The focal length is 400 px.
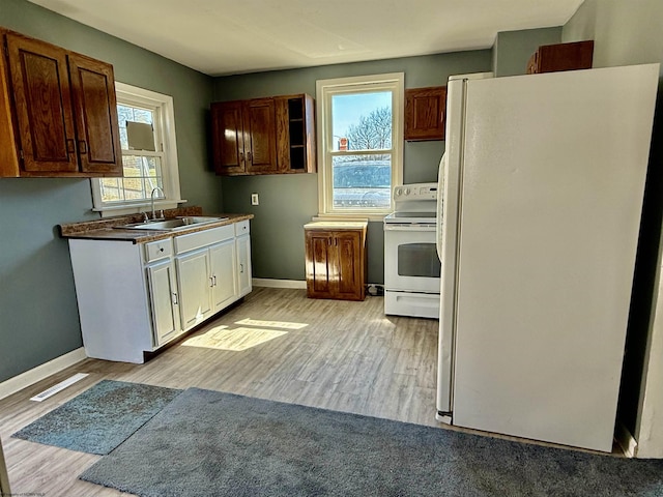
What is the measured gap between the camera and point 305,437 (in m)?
2.00

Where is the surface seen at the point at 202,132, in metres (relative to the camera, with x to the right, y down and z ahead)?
(-1.45, -1.31, 4.46)

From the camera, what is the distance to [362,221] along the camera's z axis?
4406 millimetres

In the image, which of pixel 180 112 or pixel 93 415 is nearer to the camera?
pixel 93 415

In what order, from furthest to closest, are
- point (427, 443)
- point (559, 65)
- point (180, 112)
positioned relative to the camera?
point (180, 112) → point (559, 65) → point (427, 443)

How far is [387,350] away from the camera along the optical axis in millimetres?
3012

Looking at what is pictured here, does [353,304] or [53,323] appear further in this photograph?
[353,304]

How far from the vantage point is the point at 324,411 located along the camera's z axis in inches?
87.6

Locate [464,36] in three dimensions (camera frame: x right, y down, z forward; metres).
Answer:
(1.16, -1.85, 3.46)

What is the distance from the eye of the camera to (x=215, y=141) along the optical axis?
4.42 metres

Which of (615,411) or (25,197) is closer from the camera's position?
(615,411)

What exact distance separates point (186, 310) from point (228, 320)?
1.92 ft

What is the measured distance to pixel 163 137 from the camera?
3.91m

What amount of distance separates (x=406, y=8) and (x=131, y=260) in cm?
263

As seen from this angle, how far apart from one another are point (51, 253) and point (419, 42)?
3.44 meters

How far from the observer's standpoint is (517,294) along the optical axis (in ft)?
6.08

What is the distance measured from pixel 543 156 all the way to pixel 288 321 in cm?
258

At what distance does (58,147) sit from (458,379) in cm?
271

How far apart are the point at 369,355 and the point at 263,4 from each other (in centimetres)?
259

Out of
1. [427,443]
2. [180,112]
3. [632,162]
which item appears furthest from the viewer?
[180,112]

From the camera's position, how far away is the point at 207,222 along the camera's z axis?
3607 mm

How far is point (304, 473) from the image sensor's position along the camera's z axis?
175 centimetres

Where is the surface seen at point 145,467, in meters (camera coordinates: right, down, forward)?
(-0.85, 1.00, 1.80)
